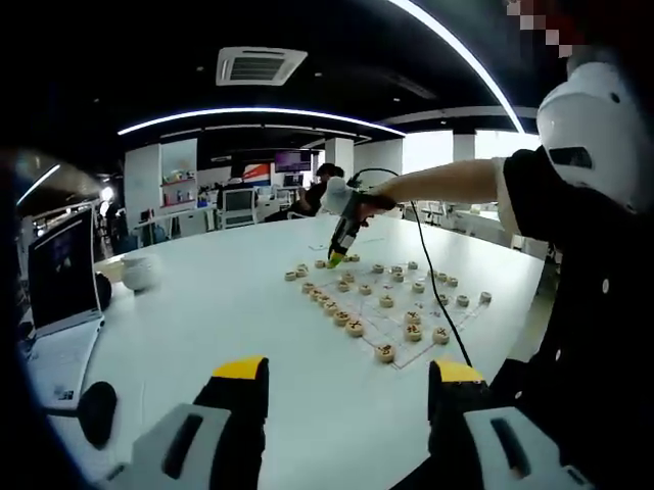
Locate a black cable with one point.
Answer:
(435,286)

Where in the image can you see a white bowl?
(137, 270)

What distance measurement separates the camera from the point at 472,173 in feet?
1.00

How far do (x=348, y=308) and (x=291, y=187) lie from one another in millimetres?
3326

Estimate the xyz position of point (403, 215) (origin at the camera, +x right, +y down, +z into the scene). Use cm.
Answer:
(132.6, -106.3, 456.6)

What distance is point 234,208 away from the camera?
2.48 metres

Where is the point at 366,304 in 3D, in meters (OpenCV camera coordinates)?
(0.040, 0.072, 0.372)

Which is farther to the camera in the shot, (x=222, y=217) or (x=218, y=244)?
(x=222, y=217)

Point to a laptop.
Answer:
(60, 270)

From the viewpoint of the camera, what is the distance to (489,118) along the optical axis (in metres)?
2.93

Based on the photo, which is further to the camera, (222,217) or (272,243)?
(222,217)

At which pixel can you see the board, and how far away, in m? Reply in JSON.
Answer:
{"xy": [393, 332], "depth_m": 0.300}

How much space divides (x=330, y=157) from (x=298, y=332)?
669.8 cm

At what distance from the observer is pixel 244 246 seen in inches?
27.77

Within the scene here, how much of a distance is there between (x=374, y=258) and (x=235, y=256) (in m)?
0.42

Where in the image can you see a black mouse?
[97, 408]

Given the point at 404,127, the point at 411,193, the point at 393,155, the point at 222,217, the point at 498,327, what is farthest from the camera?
the point at 393,155

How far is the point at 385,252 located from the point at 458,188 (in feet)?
1.12

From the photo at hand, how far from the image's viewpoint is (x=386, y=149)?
552.9 cm

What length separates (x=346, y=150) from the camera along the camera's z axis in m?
5.96

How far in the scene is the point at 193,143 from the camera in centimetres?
284.0

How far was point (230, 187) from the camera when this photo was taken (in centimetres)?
235.4
